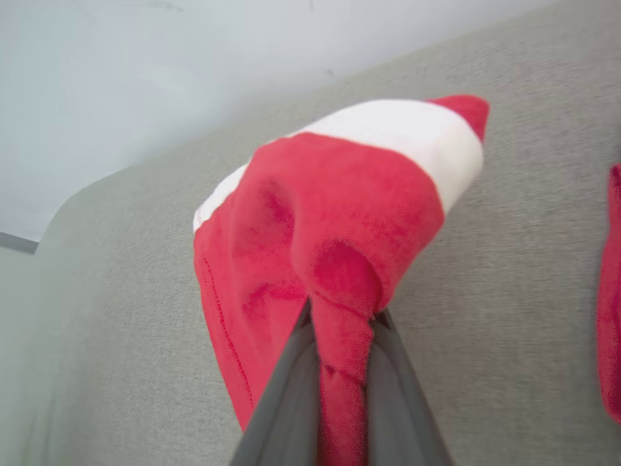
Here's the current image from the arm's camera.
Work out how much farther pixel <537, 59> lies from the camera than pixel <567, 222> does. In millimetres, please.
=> 49 mm
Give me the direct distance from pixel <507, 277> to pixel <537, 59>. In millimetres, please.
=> 156 mm
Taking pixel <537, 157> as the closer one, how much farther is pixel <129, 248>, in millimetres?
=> 229 mm
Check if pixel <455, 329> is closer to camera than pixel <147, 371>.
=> Yes
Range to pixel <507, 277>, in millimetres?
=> 154 mm
